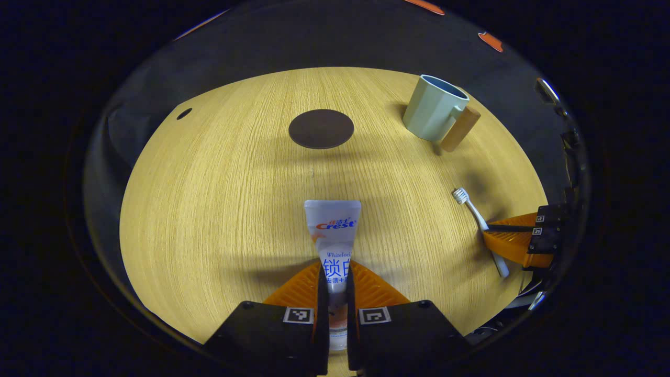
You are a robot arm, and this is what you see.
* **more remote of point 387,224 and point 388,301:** Point 387,224.
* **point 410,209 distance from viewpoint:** 0.179 m.
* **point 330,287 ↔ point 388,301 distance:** 0.040 m.
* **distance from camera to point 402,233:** 0.168 m.
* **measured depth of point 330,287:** 0.092 m.
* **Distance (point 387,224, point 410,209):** 0.036 m.
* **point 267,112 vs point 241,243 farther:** Point 267,112.
